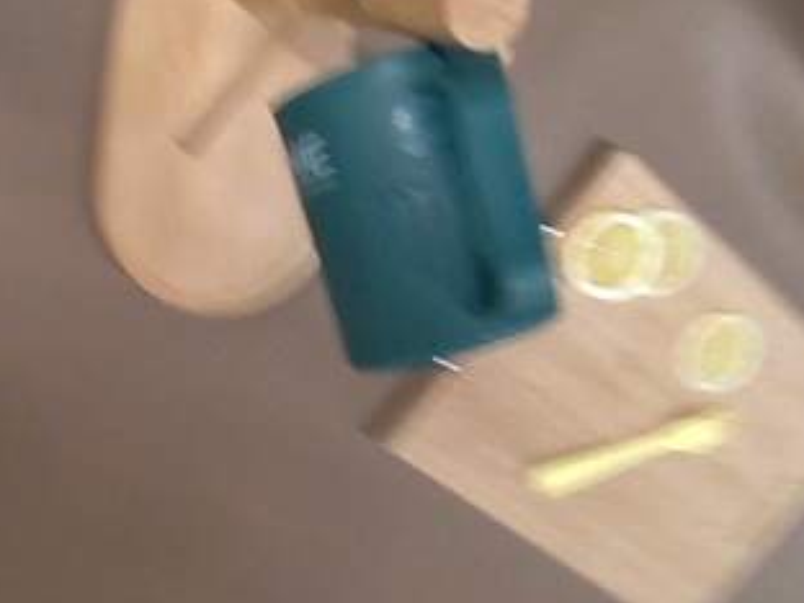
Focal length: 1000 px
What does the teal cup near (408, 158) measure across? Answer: 72 millimetres.
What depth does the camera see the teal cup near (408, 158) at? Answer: 309 millimetres.
